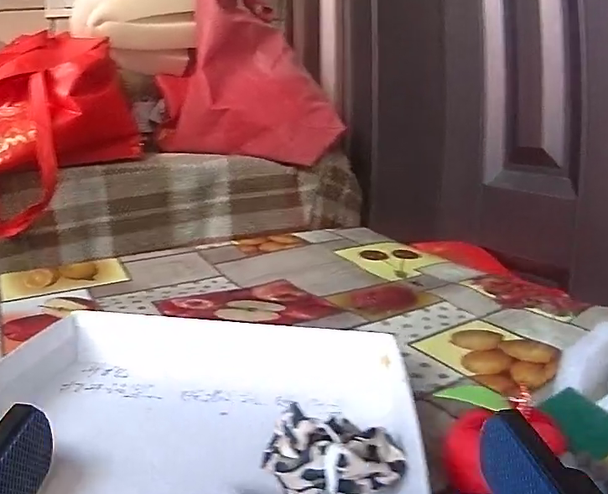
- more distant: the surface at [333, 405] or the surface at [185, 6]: The surface at [185, 6]
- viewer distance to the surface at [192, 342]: 373 mm
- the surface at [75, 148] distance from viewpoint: 712 mm
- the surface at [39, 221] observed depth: 705 mm
